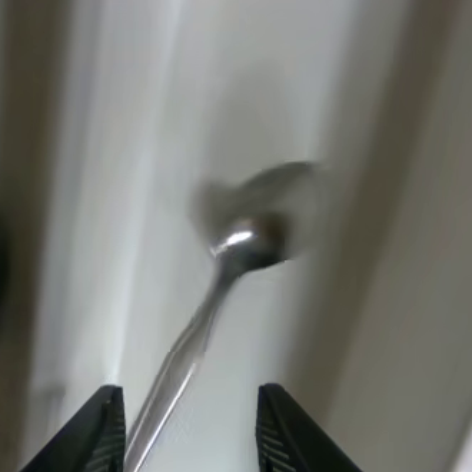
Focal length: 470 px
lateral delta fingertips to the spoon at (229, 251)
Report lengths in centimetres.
1.1 cm to the right
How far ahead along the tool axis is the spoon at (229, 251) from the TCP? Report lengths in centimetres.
approximately 5.2 cm
